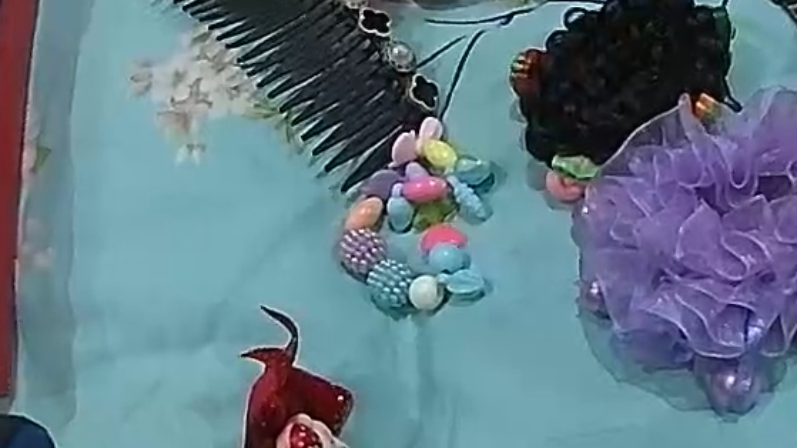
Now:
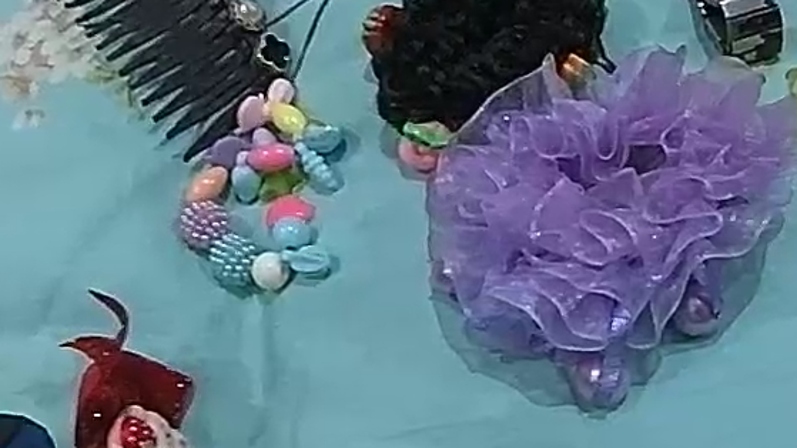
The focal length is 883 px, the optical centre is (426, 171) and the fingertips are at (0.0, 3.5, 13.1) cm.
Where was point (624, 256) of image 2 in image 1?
[759, 272]
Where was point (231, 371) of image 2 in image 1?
[388, 386]
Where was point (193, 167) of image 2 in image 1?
[349, 198]
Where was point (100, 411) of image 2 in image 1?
[268, 420]
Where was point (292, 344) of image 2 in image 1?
[447, 360]
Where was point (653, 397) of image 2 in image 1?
[779, 403]
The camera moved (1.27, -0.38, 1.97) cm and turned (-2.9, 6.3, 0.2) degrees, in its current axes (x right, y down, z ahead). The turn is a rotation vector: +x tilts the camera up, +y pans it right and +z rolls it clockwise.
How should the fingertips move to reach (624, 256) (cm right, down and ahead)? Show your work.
Same point in image 1: (759, 272)
Lens distortion: too large to triangulate
Depth by eye ≈ 17.1 cm
Right of the camera = (x - centre x) * depth / focal length = (624 - 426) * 17.1 / 883 = 3.8 cm
Down from the camera = (y - centre y) * depth / focal length = (256 - 171) * 17.1 / 883 = 1.6 cm
Offset = (right, down, depth) - fingertips = (3.8, 1.6, 17.1) - (0.0, 3.5, 13.1) = (3.8, -1.9, 4.0) cm
Would the fingertips close on that exact spot? no
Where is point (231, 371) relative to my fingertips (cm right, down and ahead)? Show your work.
Same point in image 1: (388, 386)
Lens distortion: too large to triangulate
Depth by eye ≈ 20.5 cm
Right of the camera ≈ -4.7 cm
Down from the camera ≈ 4.8 cm
Offset = (right, down, depth) - fingertips = (-4.7, 4.8, 20.5) - (0.0, 3.5, 13.1) = (-4.7, 1.3, 7.4) cm
Would the fingertips close on that exact spot? no
